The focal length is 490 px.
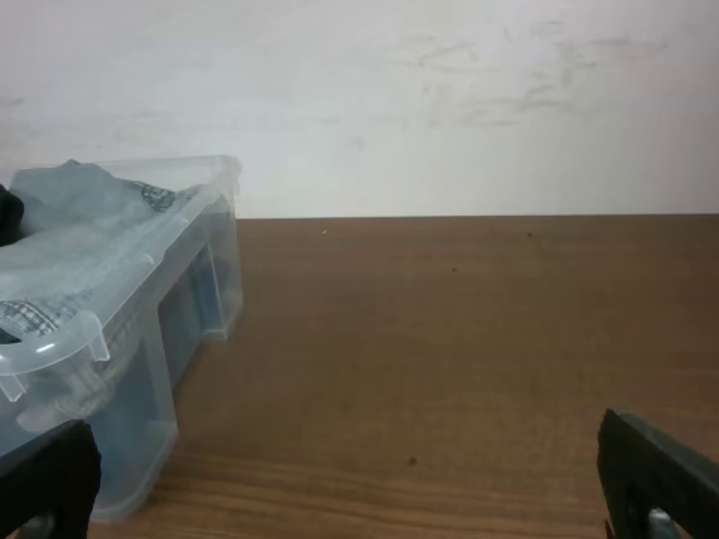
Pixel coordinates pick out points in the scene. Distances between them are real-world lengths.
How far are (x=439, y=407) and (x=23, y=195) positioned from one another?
14.68 inches

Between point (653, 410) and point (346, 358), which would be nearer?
point (653, 410)

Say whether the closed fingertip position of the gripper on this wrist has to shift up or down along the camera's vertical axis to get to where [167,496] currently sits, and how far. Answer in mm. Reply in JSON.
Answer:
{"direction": "down", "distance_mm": 100}

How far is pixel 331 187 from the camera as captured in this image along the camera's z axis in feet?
2.032

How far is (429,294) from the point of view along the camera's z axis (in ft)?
1.514

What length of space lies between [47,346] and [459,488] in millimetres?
225

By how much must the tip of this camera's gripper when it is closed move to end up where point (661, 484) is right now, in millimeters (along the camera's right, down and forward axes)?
(54, -1, -16)

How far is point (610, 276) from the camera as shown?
47.6 centimetres

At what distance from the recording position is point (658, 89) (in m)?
0.528

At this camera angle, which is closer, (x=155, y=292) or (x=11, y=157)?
(x=155, y=292)

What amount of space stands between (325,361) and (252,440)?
0.296ft

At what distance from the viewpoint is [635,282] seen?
0.463 m

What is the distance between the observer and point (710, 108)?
53.1 cm

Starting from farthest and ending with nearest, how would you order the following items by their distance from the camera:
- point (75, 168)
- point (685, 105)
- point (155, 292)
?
point (685, 105), point (75, 168), point (155, 292)

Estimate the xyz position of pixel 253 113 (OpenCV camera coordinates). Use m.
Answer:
(-0.129, -0.190, 0.583)

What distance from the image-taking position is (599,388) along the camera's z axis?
1.135 feet

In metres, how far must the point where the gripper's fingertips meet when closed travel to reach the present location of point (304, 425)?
0.244

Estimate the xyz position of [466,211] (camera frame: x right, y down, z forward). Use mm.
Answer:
(132, -72, 615)

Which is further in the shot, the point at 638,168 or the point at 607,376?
the point at 638,168

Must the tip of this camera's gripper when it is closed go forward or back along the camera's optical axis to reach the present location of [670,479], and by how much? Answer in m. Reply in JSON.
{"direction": "back", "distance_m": 0.018}

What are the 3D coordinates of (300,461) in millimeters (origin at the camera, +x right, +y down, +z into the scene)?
(-37, 120, 300)

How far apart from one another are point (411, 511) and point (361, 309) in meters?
0.204

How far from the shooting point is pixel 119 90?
58.7 centimetres

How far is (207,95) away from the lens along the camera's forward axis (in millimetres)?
579

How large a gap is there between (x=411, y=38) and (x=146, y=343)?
0.428m

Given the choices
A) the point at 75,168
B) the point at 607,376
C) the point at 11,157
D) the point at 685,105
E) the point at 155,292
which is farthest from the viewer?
the point at 11,157

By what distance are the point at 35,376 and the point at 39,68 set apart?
558mm
